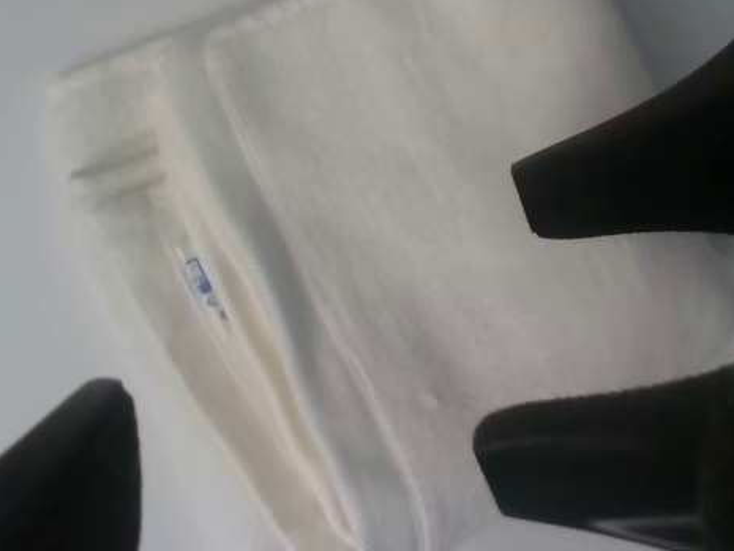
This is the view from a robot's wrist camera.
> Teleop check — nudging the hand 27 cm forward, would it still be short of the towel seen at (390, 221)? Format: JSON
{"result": false}
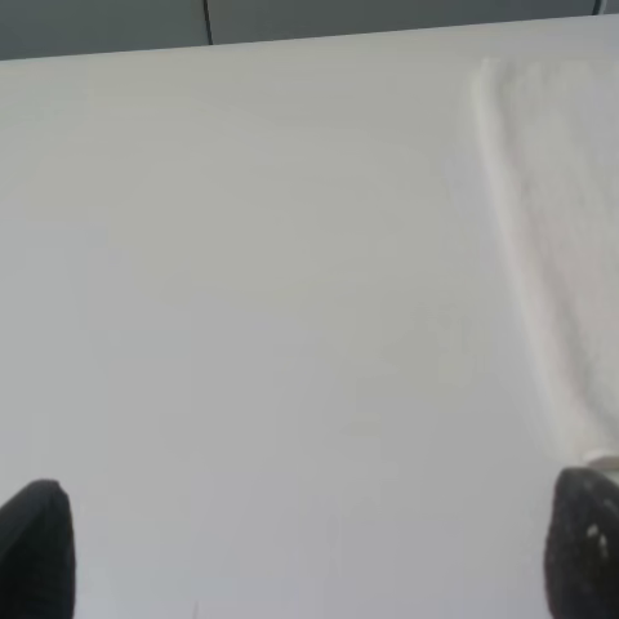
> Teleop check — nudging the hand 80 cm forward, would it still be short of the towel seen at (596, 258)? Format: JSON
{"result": false}
